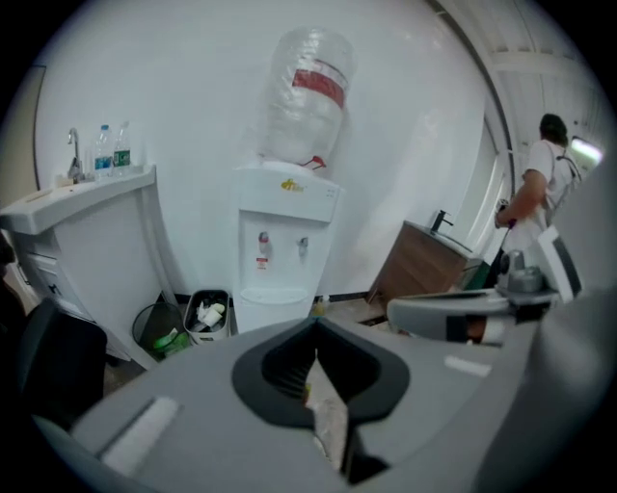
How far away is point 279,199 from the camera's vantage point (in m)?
0.324

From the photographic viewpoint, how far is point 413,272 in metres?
0.786

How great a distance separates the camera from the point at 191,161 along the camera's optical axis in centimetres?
40.7

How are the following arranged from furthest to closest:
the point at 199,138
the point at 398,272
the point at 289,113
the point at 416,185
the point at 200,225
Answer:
the point at 398,272 > the point at 416,185 > the point at 200,225 > the point at 199,138 > the point at 289,113

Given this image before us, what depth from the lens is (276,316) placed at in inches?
20.71

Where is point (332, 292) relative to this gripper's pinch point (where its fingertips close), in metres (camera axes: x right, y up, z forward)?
(0.145, -0.275, 0.894)

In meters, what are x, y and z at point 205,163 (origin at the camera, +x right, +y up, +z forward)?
(-0.392, 0.312, 0.431)

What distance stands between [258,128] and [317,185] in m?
0.216

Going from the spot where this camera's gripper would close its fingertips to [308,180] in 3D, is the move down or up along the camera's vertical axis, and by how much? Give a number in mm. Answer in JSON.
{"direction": "up", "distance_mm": 206}

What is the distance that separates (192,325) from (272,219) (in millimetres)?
612

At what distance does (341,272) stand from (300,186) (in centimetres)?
71.3

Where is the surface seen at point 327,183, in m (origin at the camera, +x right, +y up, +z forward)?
(0.040, 0.153, 0.336)

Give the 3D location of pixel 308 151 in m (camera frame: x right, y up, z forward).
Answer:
(-0.007, 0.256, 0.351)

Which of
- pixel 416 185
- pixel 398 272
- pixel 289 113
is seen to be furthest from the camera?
pixel 398 272

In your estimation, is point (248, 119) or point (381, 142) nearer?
point (248, 119)

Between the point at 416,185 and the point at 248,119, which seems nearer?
the point at 248,119

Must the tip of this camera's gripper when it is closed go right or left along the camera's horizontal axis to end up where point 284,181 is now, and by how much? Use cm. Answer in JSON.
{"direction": "left", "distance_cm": 6.6}

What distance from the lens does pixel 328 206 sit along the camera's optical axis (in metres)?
0.363

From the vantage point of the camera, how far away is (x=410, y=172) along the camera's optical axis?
69.4cm

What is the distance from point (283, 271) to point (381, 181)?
2.143 ft

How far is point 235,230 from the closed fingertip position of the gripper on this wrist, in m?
0.317

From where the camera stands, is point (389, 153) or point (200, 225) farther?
point (389, 153)

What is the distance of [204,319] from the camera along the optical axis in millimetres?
523

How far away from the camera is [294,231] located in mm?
401

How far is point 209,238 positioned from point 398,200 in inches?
40.22

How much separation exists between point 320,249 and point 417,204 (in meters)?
0.847

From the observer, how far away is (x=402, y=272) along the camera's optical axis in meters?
0.857
